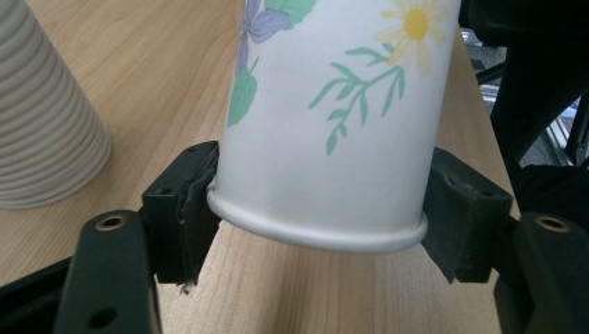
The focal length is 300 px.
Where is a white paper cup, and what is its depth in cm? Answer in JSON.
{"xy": [320, 184], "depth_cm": 6.0}
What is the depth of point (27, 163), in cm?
14.3
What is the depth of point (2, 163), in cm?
13.7
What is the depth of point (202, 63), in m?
0.25
